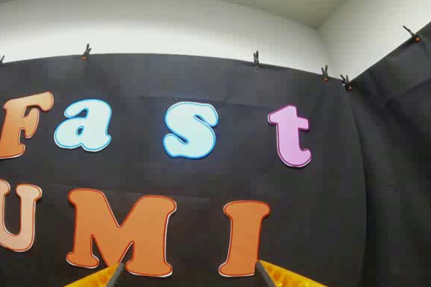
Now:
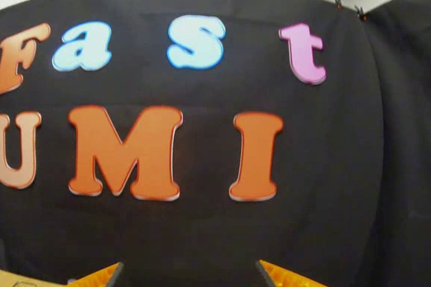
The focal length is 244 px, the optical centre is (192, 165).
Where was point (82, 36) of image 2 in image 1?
[84, 113]
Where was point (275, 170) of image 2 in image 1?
[262, 250]
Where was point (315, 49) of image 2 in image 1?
[301, 130]
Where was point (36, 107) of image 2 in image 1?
[36, 180]
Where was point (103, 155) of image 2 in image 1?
[100, 235]
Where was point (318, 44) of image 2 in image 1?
[305, 125]
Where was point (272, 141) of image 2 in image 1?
[259, 225]
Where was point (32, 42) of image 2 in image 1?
[35, 110]
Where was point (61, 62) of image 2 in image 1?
[63, 138]
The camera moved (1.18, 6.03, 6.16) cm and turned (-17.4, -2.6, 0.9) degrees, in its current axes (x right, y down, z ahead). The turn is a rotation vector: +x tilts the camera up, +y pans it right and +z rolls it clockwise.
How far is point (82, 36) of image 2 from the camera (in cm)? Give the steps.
Same point in image 1: (84, 113)
Lens distortion: too large to triangulate
Depth by eye ≈ 65.8 cm
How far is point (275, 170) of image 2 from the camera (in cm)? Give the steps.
Same point in image 1: (262, 250)
Lens distortion: too large to triangulate
Depth by eye ≈ 70.4 cm
